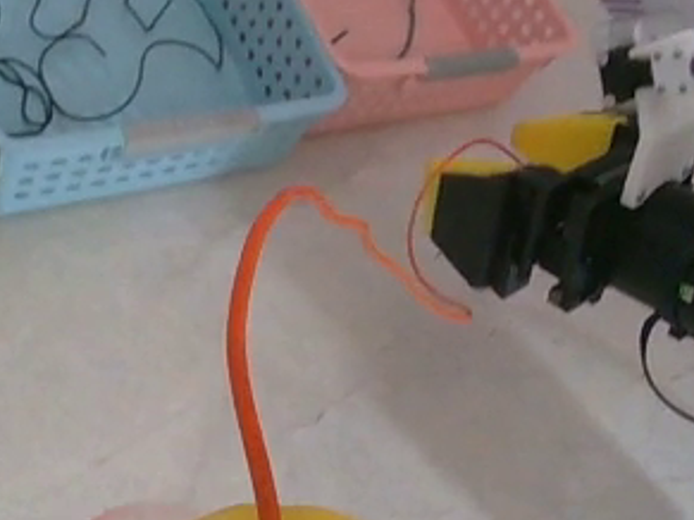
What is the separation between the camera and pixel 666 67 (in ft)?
1.304

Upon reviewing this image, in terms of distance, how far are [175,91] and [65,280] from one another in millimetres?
154

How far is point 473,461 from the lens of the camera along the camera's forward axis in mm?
558

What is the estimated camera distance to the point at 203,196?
0.567 metres

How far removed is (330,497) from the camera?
1.671ft

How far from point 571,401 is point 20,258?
34.9cm

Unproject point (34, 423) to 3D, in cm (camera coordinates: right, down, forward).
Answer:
(-15.5, 8.1, 45.9)

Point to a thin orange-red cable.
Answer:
(239, 368)

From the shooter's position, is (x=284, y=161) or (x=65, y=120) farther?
(x=284, y=161)

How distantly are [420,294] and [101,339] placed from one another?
207mm

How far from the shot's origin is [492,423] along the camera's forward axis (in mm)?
577

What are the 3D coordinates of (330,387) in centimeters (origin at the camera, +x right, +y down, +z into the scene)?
(-1.0, 7.2, 54.1)

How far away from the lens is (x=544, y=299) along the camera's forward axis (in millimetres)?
643

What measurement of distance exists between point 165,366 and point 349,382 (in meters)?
0.109

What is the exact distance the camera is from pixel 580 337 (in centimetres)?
64.1

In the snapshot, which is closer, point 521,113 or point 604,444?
point 604,444

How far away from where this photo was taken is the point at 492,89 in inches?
26.74

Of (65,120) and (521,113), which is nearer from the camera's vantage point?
(65,120)
